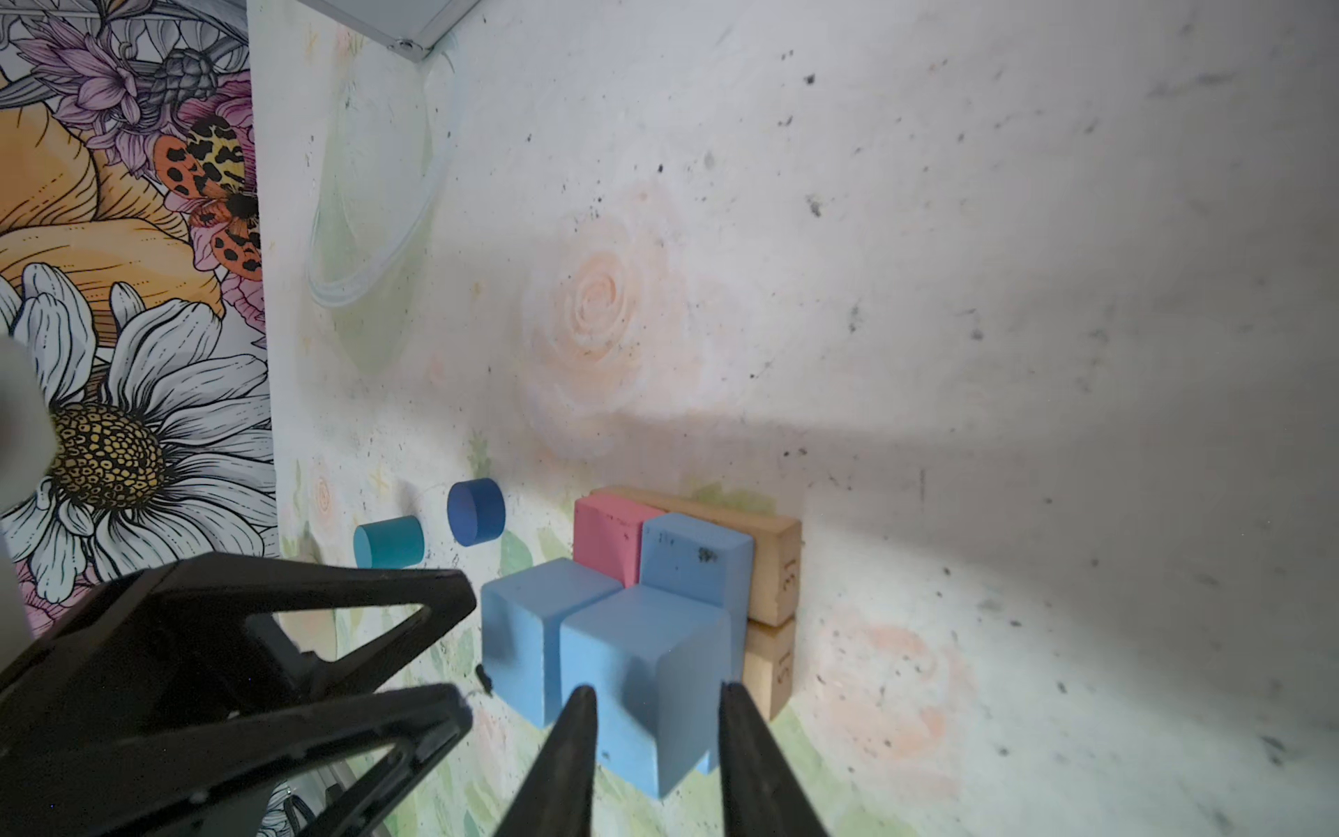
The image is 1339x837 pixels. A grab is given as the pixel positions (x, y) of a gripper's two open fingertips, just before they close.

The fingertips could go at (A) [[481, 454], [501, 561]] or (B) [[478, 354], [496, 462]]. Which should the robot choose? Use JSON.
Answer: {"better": "A", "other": "misses"}

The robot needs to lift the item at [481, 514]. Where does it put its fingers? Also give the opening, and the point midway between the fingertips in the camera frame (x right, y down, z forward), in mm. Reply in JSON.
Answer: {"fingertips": [[476, 457], [492, 561]], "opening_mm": 50, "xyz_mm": [-88, 31, 239]}

